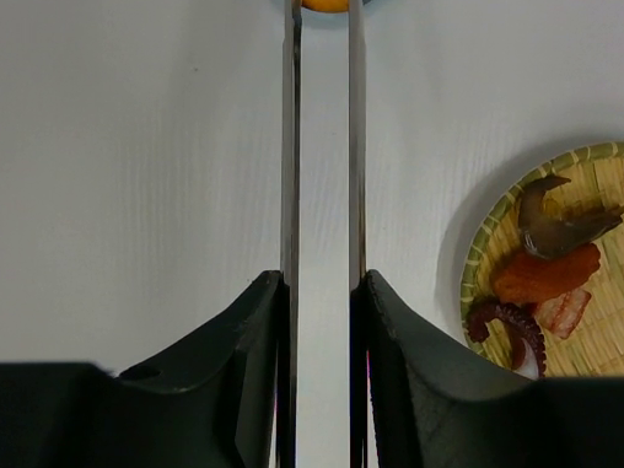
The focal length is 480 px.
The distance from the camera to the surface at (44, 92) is 276 mm.
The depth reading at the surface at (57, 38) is 270 mm.
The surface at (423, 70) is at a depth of 278 mm.
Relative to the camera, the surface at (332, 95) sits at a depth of 280 mm.
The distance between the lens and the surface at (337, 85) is 279 mm.
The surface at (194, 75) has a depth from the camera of 276 mm.
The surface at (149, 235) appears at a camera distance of 296 mm.
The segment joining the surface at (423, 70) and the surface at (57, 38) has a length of 212 mm.
